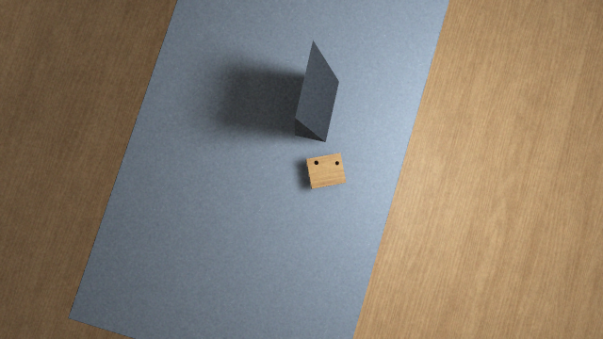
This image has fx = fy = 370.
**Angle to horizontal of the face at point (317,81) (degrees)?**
70

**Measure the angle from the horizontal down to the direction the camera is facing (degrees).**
86

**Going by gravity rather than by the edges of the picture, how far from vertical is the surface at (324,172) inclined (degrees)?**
90

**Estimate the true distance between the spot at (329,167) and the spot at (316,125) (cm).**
10

